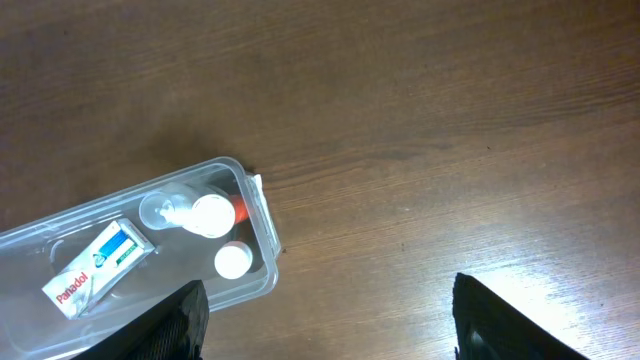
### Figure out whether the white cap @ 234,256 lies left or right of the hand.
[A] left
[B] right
[A]

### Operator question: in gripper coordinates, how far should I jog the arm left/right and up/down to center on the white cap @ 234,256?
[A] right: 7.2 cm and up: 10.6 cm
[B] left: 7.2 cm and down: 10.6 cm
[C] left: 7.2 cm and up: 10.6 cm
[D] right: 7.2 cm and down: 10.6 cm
[B]

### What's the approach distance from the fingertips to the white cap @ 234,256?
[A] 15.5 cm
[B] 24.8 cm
[A]

